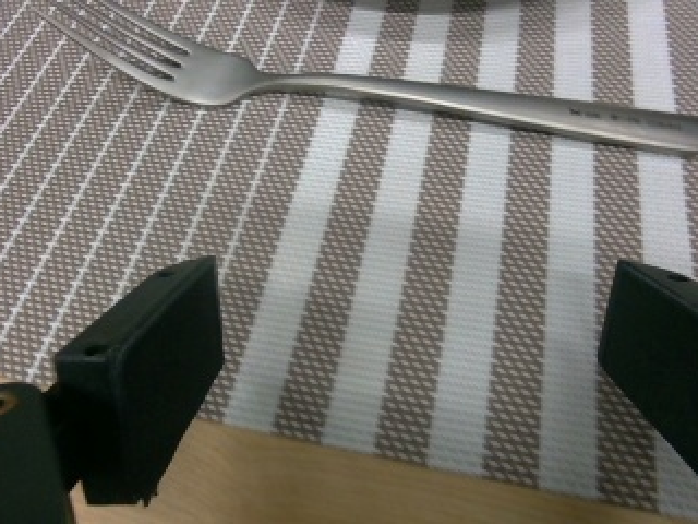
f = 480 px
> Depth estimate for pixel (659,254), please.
about 113 millimetres
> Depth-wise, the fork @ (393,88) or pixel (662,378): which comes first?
pixel (662,378)
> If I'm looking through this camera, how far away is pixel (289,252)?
about 124 millimetres
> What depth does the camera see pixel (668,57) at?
about 140 millimetres
